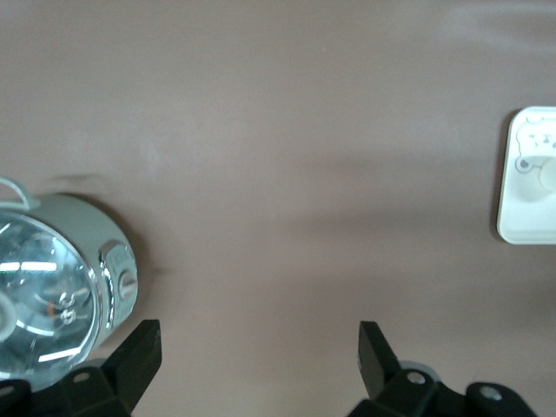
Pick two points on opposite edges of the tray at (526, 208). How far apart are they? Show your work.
True span ≈ 22.3 cm
Opposite edges: (526, 108), (526, 244)
Span in pixels = 244 - 108 = 136 px
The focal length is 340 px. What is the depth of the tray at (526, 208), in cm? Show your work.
Depth = focal length × true span / span in pixels = 340 × 22.3 / 136 = 55.8 cm
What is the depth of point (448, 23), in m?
0.508
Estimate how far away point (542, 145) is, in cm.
54.1
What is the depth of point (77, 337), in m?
0.476
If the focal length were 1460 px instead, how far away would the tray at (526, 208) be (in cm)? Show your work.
Depth = focal length × true span / span in pixels = 1460 × 22.3 / 136 = 239.4 cm
